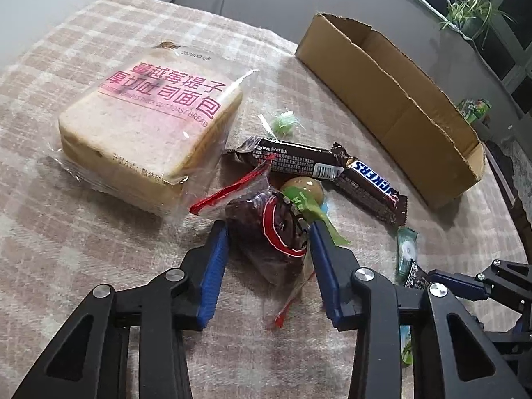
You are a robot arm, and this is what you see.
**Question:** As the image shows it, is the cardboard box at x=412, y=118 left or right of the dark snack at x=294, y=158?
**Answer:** right

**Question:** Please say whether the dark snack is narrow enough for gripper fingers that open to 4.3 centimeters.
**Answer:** yes

